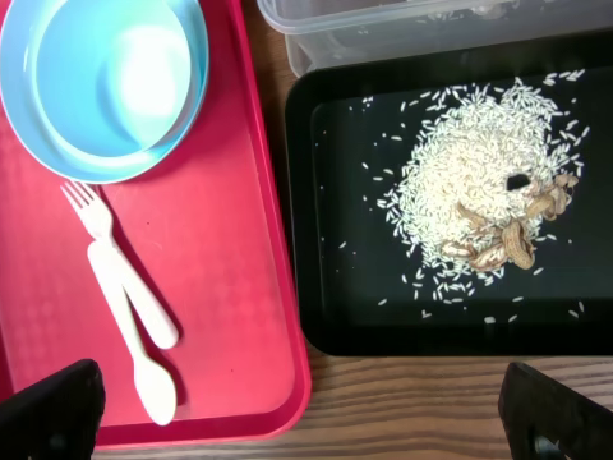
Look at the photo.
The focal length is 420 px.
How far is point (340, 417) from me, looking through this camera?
12.4 inches.
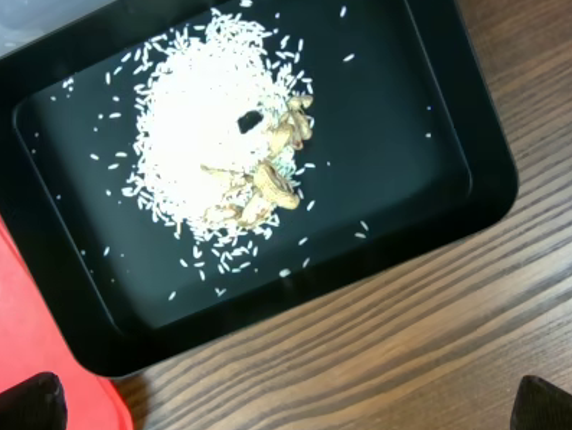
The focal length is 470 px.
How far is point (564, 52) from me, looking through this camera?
10.9 inches.
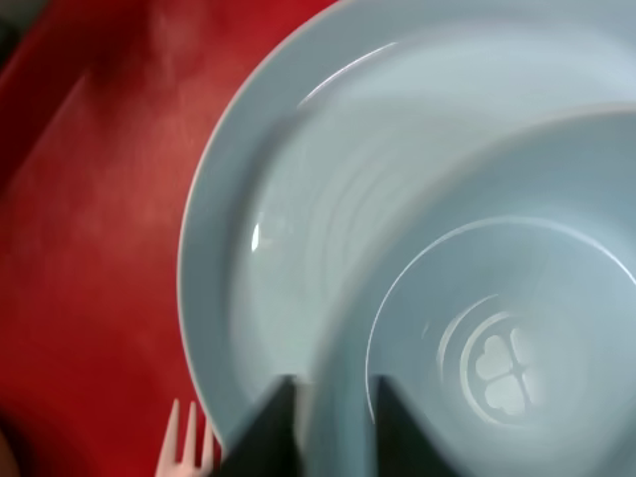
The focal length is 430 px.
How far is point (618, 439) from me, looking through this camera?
4.6 inches.
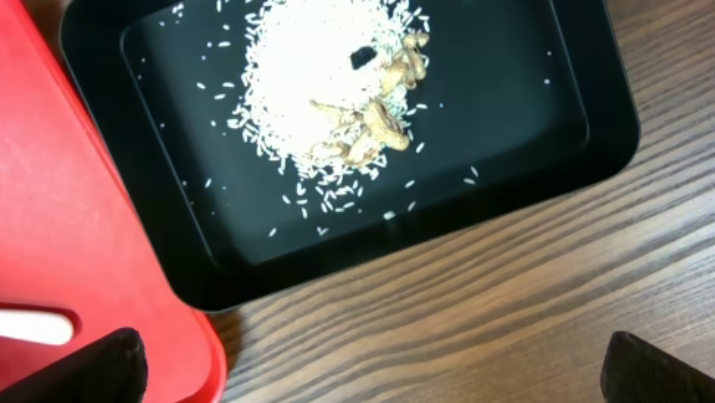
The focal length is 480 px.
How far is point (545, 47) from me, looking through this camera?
10.5 inches.
